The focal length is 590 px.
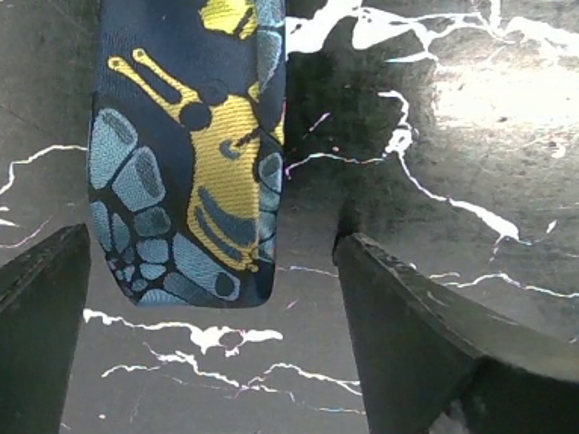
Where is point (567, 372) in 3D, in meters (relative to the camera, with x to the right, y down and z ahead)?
(0.030, 0.017, 0.070)

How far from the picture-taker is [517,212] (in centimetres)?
15.0

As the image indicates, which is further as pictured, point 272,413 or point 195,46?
point 272,413

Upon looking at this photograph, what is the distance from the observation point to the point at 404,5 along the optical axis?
126mm

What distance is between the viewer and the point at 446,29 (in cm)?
12.8

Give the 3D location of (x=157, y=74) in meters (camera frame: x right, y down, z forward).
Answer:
(-0.024, -0.026, 0.105)

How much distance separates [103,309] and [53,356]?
2.12 inches

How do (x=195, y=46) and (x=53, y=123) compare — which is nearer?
(x=195, y=46)

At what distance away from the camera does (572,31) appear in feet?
0.42

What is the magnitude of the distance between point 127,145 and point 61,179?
0.159 feet

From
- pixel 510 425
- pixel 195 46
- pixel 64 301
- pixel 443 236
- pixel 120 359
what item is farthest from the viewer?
pixel 120 359

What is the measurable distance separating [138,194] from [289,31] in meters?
0.05

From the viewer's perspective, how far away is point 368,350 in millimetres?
128

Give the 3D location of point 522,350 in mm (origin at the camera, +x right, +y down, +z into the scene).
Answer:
(30, 17, 82)

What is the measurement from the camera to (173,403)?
18.7 cm

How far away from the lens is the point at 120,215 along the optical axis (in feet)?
0.38

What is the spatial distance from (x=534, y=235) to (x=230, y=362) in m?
0.09

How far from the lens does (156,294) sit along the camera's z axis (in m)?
0.12

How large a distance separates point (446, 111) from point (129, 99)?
72mm

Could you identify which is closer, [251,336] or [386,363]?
[386,363]

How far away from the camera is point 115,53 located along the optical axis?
10.5cm

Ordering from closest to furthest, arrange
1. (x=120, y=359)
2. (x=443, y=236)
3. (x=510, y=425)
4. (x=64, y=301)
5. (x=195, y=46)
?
(x=510, y=425) → (x=195, y=46) → (x=64, y=301) → (x=443, y=236) → (x=120, y=359)
